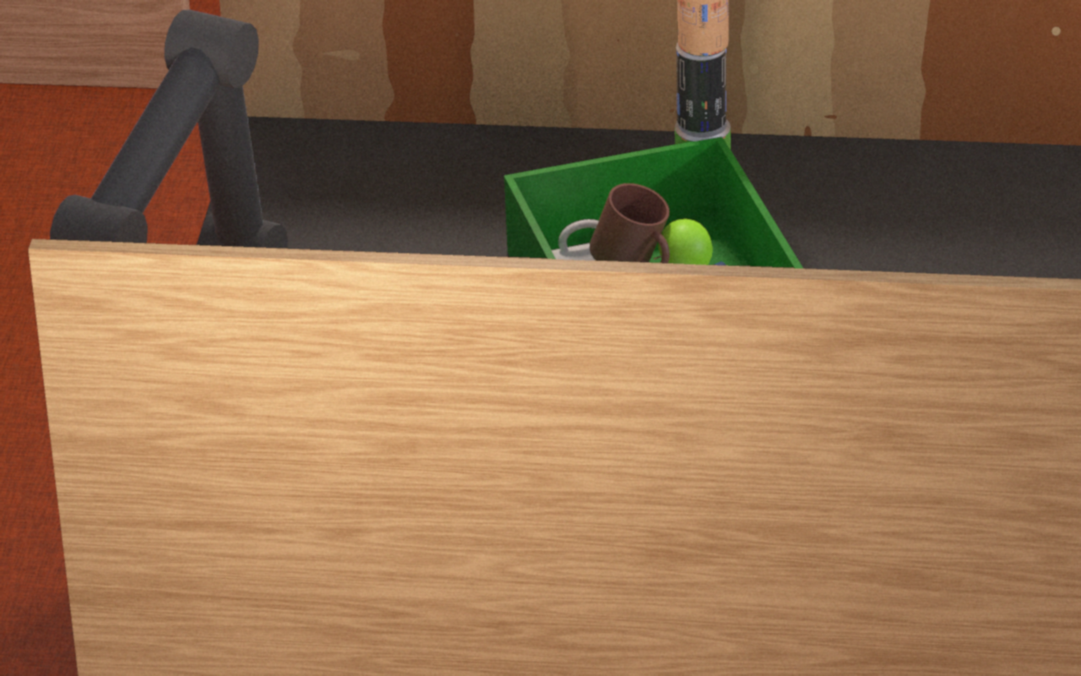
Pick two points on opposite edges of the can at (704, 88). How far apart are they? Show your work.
Physical size ~ 6.5 cm
Opposite edges: (676, 88), (725, 88)
Size in the image = 725 - 676 = 49 px
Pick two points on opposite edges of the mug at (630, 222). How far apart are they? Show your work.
Physical size ~ 8.4 cm
Opposite edges: (599, 221), (664, 224)
Size in the image = sqrt((664 - 599)**2 + (224 - 221)**2) = 65 px
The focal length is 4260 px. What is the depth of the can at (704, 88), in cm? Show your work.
Depth = focal length * physical size / size in the image = 4260 * 6.5 / 49 = 565.1 cm
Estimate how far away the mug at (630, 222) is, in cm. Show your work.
Depth = focal length * physical size / size in the image = 4260 * 8.4 / 65 = 550.5 cm
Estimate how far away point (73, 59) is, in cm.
738.3
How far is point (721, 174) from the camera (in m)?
5.64
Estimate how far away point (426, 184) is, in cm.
578.2
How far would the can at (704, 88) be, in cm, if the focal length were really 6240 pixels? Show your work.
Depth = focal length * physical size / size in the image = 6240 * 6.5 / 49 = 827.8 cm
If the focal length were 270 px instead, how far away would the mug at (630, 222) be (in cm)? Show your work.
Depth = focal length * physical size / size in the image = 270 * 8.4 / 65 = 34.9 cm
